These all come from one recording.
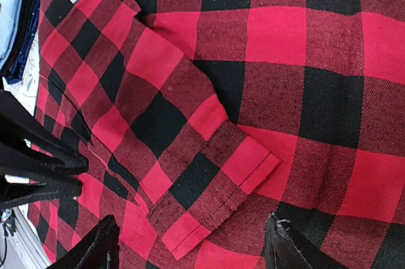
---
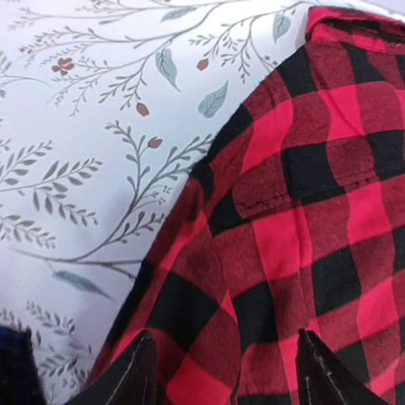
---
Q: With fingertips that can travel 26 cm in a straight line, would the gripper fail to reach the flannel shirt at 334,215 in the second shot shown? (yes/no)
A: No
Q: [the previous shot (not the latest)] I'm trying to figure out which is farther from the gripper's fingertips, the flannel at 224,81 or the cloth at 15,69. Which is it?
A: cloth
